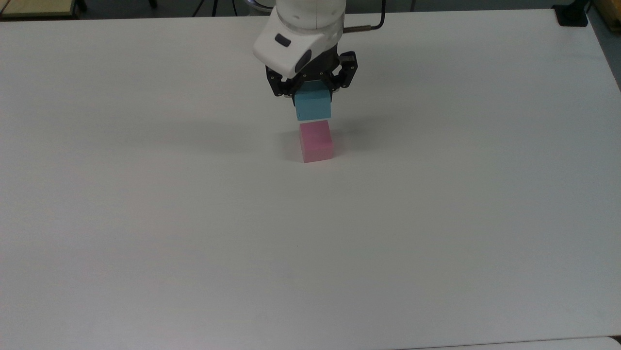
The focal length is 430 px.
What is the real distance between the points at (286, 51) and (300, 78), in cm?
12.4
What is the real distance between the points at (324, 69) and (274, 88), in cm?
10.1
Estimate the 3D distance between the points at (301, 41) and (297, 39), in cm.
0.5
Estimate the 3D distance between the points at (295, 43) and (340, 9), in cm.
6.7
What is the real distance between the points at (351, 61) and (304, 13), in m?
0.167
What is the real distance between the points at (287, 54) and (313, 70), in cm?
8.5
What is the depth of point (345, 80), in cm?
68.5
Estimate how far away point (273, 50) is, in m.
0.531
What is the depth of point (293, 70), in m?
0.533
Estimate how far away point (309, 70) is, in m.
0.606
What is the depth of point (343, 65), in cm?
66.0
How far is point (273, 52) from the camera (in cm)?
53.1
